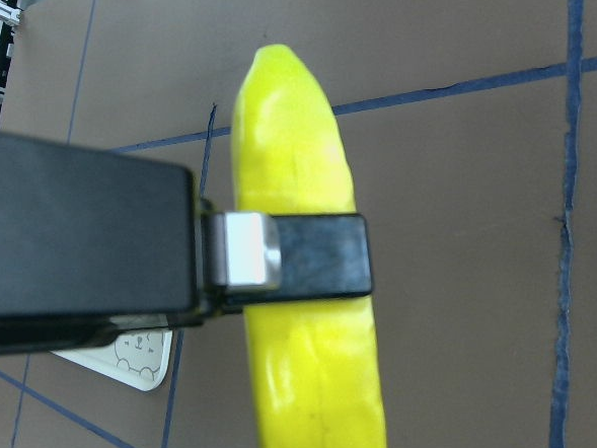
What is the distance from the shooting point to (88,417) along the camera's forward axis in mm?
647

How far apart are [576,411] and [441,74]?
0.27 m

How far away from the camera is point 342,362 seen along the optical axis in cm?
11.0

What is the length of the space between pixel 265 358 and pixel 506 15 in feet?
1.21

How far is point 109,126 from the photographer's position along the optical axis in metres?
0.75

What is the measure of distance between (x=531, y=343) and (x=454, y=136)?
0.17m

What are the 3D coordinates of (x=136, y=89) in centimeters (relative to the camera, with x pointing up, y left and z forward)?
(20.6, 24.9, 72.0)

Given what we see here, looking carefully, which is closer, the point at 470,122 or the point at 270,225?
the point at 270,225

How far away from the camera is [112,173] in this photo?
7.8 centimetres

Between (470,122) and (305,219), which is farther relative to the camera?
(470,122)

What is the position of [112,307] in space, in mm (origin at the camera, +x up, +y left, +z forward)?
(-13, 29, 72)

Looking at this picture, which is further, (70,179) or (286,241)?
(286,241)

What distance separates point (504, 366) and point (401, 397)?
0.278ft

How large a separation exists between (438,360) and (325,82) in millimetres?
287

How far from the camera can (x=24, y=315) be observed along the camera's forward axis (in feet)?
0.21

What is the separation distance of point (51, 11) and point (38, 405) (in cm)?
80.5

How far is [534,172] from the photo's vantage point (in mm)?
336

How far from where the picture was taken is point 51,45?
3.208ft

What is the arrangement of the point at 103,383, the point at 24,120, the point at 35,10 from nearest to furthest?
the point at 103,383, the point at 24,120, the point at 35,10

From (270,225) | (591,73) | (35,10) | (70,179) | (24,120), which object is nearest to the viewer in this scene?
(70,179)

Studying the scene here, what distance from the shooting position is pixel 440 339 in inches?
14.13

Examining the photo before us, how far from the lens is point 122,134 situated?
72.6cm

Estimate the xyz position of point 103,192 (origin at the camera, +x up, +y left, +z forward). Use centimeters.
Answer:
(0.5, 3.2, 7.6)
